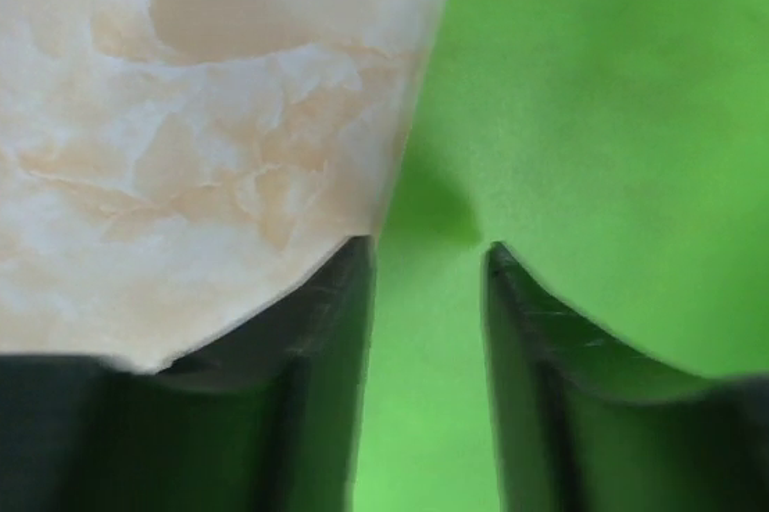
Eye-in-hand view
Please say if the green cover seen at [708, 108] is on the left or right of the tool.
I'd say right.
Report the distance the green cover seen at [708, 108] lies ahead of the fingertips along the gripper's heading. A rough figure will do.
Estimated 0.04 m.
